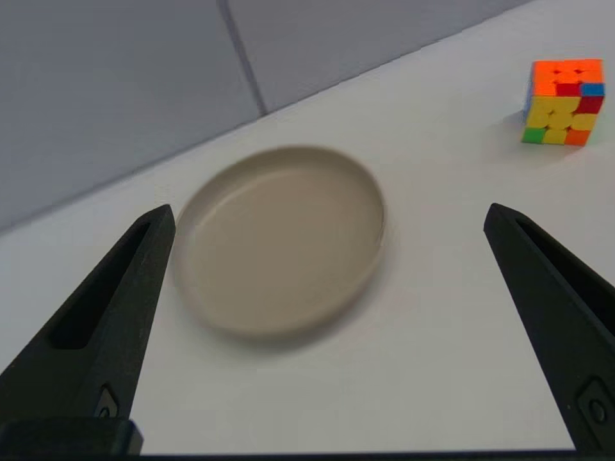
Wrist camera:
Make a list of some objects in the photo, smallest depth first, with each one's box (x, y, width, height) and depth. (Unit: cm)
- Rubik's cube: [522, 59, 83, 86]; 35.5 cm
- beige plate: [173, 146, 213, 191]; 39.9 cm

